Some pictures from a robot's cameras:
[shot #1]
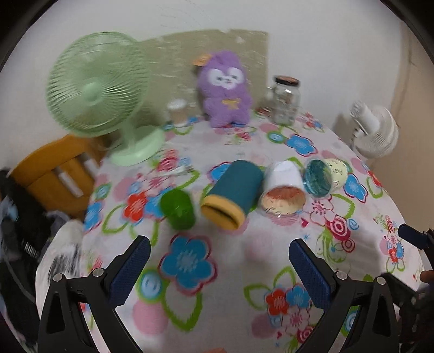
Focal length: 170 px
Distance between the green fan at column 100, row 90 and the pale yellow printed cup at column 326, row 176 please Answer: 41.8 cm
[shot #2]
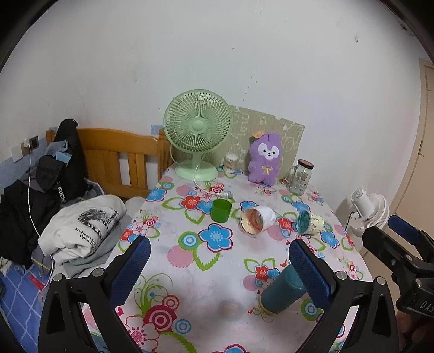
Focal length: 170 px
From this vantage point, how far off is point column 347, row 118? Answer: 61.1 cm
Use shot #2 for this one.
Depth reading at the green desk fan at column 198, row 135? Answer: 49.5 cm
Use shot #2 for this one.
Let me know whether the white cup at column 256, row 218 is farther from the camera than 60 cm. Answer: no
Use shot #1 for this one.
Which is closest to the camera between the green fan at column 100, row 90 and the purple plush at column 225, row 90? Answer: the green fan
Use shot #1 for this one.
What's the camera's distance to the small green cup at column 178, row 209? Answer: 24.5 cm
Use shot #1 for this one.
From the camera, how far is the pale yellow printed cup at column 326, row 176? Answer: 24.9 cm
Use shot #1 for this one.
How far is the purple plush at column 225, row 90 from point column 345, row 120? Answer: 75.4 cm
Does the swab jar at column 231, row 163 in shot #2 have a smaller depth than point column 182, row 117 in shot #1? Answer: no
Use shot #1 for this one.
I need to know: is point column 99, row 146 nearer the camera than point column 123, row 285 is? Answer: no
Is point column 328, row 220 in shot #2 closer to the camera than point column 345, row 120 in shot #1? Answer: yes
